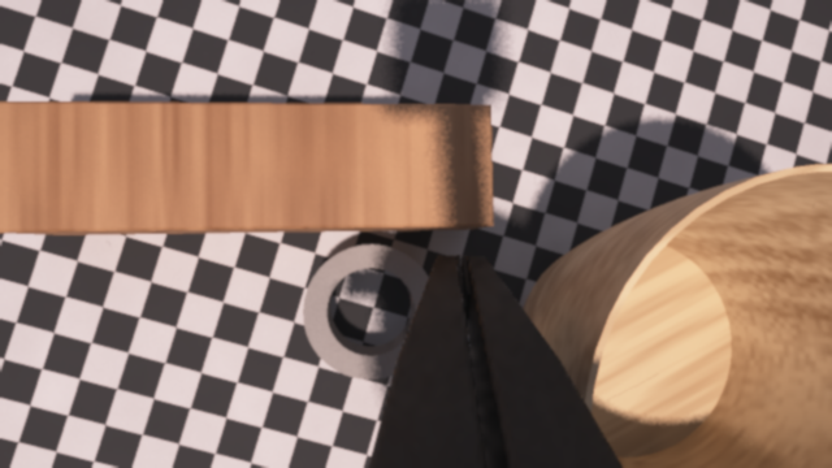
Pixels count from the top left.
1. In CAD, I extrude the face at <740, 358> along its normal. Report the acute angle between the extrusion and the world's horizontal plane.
12 degrees
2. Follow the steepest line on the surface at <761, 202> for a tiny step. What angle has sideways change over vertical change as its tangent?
7 degrees
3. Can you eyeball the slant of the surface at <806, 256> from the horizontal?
82 degrees
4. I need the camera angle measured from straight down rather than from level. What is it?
5 degrees
